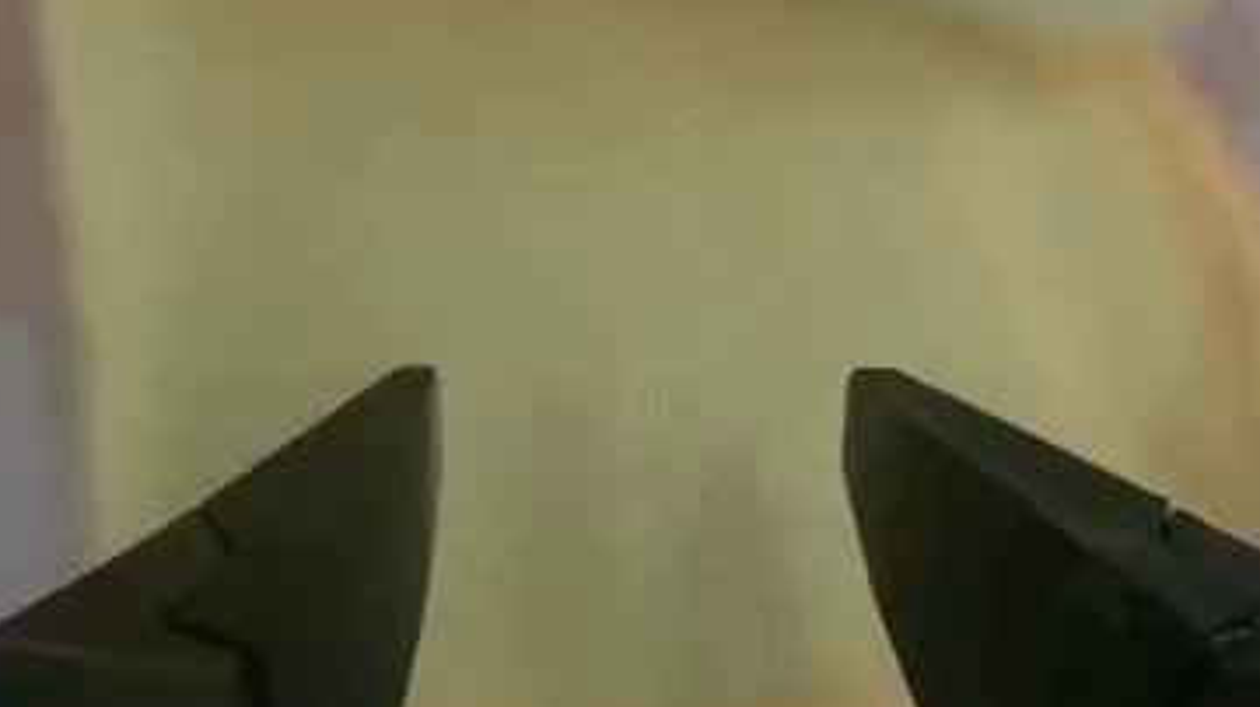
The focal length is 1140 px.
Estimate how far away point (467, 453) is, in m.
0.127
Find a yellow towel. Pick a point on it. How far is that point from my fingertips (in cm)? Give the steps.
Where the fingertips would meet: pixel (645, 408), depth ≈ 10.9 cm
Yellow towel: pixel (512, 131), depth ≈ 13.8 cm
Forward = object depth − fingertip depth = 13.8 − 10.9 = 2.9 cm
Right of the fingertips ≈ -1.3 cm
Down from the fingertips ≈ -2.9 cm
Distance = √(forward² + right² + down²) = √(2.9² + (-1.3)² + (-2.9)²) = 4.3 cm
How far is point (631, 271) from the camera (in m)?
0.135
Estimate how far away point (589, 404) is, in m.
0.130
